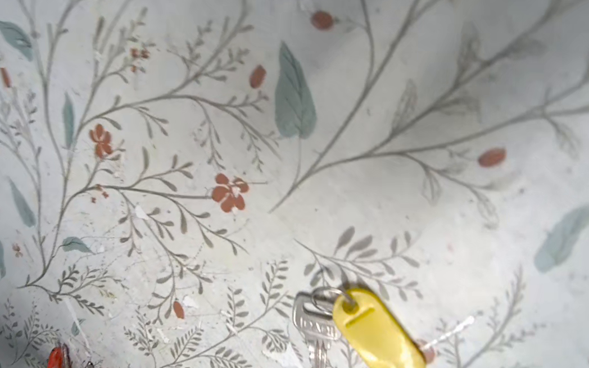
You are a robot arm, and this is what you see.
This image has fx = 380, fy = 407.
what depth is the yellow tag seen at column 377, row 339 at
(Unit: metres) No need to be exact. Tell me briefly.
Its depth is about 0.16 m.
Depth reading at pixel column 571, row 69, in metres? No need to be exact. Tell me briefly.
Looks like 0.12 m.
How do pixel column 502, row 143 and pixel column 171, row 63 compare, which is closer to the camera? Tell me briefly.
Going with pixel column 502, row 143.
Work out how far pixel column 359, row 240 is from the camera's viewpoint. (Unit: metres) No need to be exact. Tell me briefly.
Depth: 0.15 m.
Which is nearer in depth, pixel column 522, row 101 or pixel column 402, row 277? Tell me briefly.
Pretty sure it's pixel column 522, row 101.
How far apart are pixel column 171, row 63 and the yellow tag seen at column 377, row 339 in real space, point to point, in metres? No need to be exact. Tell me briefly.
Approximately 0.14 m.
